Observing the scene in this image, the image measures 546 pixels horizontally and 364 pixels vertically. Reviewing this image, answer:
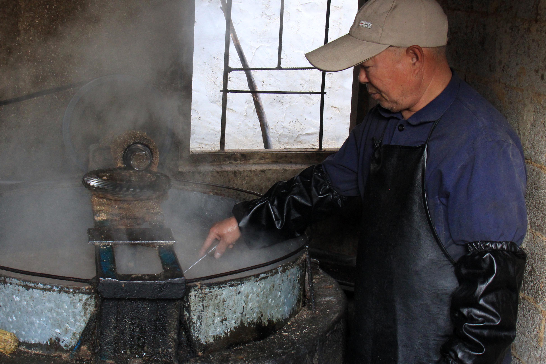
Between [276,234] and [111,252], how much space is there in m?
0.87

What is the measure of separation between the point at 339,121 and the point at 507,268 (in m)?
11.9

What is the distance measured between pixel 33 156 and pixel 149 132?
0.75m

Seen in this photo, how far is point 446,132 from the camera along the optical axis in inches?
82.1

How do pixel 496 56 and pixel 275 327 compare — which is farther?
pixel 496 56

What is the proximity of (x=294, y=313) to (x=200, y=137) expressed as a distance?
9.11 metres

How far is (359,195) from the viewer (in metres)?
2.60

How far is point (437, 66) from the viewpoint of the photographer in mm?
2164

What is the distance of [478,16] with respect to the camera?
2.95 m

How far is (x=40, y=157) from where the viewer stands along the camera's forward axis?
11.4ft

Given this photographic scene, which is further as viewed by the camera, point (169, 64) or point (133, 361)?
point (169, 64)

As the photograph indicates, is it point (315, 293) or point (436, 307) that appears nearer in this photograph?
point (436, 307)

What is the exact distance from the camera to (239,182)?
4.40m

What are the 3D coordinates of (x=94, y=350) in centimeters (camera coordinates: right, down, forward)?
(-60, 56, 196)

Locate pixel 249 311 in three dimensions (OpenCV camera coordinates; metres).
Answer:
(-0.09, 0.48, 2.19)

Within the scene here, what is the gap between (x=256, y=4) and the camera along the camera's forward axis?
1228cm

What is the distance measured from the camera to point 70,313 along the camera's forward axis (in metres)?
1.97

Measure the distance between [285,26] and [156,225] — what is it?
9778mm

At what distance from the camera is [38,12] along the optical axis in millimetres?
3250

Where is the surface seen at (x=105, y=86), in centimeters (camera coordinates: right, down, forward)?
(-87, -49, 307)

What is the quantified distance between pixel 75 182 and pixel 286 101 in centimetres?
1001

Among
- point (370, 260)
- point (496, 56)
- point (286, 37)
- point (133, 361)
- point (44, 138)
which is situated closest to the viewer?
point (133, 361)

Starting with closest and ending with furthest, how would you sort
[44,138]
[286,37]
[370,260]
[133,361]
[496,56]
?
[133,361], [370,260], [496,56], [44,138], [286,37]
